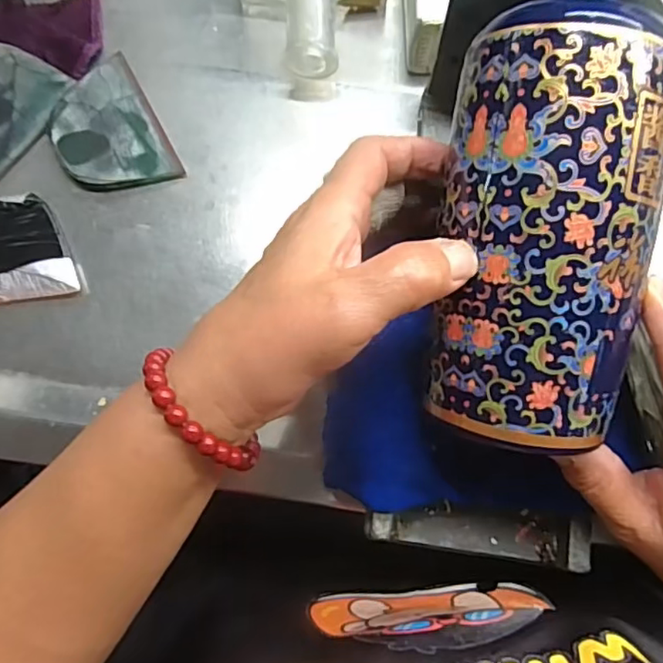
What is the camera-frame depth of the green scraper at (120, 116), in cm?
34.3
